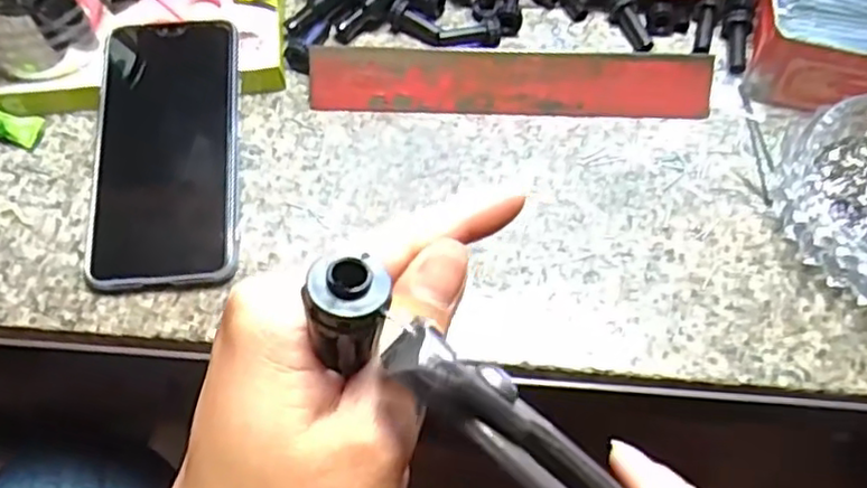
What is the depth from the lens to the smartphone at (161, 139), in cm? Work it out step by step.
Edge pixels: (163, 23), (159, 286)
Real span across the line of sight ≈ 14.1 cm
Span in the image = √((163 - 159)² + (286 - 23)²) = 263 px
Focal length ≈ 730 px
Depth = focal length · real span / span in the image = 730 · 14.1 / 263 = 39.1 cm
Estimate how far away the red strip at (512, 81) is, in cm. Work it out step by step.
Edge pixels: (310, 78), (711, 86)
Real span across the line of sight ≈ 23.2 cm
Span in the image = √((711 - 310)² + (86 - 78)²) = 401 px
Depth = focal length · real span / span in the image = 730 · 23.2 / 401 = 42.2 cm
